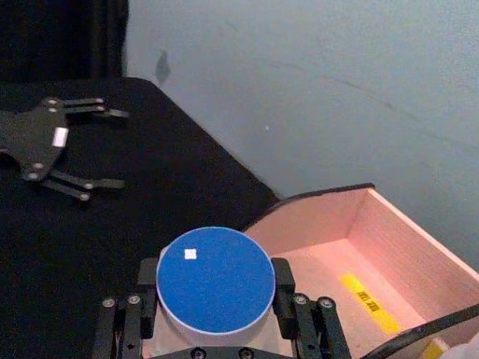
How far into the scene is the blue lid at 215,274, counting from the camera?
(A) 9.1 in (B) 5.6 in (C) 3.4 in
B
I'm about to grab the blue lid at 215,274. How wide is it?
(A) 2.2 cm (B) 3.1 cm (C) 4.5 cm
C
